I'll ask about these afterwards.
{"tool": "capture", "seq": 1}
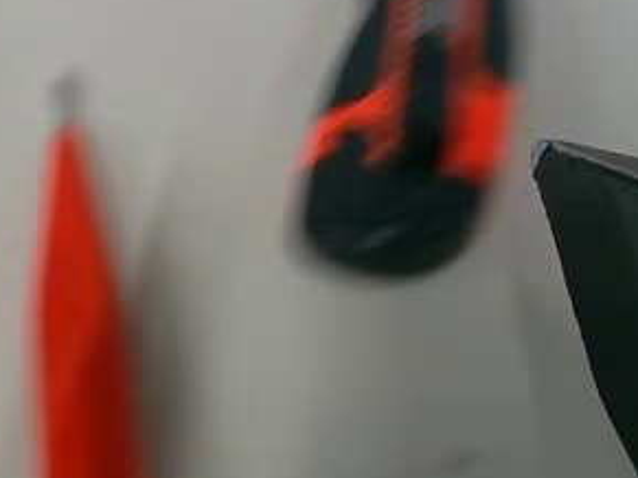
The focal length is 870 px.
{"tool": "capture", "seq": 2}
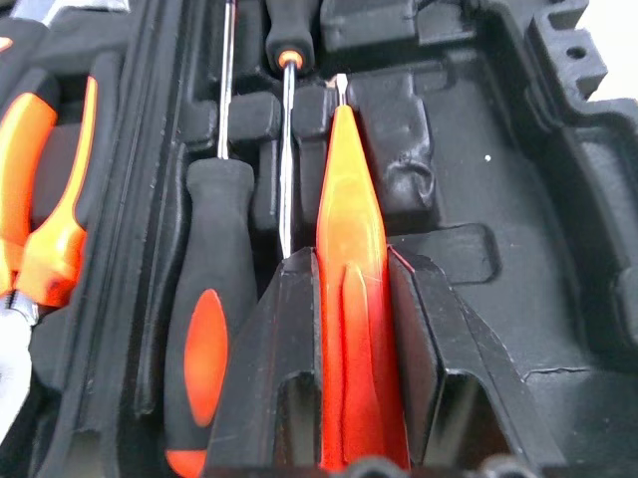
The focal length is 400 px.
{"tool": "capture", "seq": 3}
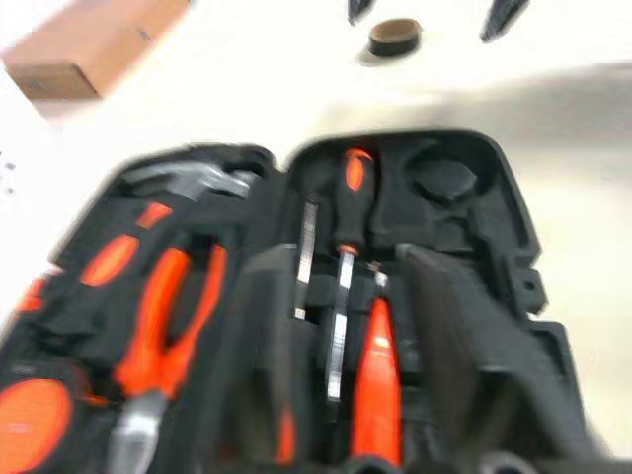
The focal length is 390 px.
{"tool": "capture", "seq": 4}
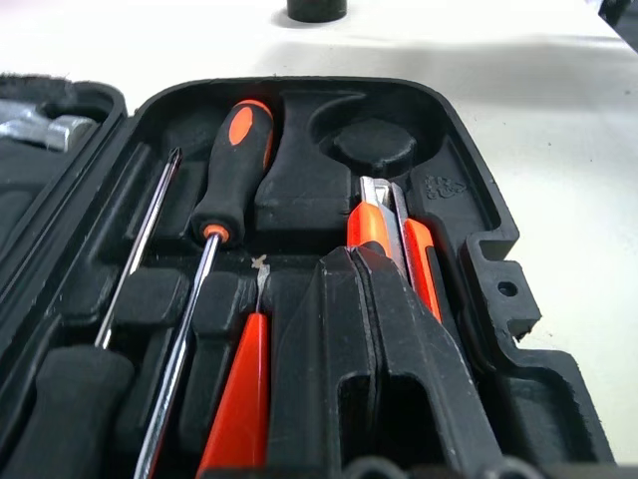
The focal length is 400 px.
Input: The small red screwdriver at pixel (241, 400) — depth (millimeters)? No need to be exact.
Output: 93 millimetres.
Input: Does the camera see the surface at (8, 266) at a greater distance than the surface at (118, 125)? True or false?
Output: False.
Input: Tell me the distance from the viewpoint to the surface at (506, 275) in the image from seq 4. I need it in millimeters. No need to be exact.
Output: 108 millimetres.
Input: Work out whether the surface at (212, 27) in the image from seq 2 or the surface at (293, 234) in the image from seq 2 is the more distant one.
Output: The surface at (212, 27) in the image from seq 2.
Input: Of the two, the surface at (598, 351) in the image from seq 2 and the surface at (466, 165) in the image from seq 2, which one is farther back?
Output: The surface at (466, 165) in the image from seq 2.
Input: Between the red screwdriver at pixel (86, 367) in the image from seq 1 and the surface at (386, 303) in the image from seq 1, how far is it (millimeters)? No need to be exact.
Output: 57 millimetres.
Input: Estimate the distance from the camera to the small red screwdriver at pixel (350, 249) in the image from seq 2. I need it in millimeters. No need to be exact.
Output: 89 millimetres.
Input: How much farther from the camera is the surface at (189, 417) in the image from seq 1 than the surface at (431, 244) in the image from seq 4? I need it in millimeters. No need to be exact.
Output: 30 millimetres.
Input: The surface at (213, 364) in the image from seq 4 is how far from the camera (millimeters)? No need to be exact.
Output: 102 millimetres.
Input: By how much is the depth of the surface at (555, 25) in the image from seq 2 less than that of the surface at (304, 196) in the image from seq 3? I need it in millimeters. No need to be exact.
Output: 138 millimetres.
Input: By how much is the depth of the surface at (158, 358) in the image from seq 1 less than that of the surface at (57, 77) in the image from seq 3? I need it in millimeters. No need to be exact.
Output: 286 millimetres.
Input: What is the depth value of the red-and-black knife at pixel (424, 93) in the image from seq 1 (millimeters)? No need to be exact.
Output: 178 millimetres.
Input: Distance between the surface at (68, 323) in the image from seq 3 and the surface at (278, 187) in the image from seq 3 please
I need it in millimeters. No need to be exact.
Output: 148 millimetres.
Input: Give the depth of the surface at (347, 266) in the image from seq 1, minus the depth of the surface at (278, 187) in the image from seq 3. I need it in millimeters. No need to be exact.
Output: -89 millimetres.
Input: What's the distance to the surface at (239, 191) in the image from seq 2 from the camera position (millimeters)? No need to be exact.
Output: 118 millimetres.
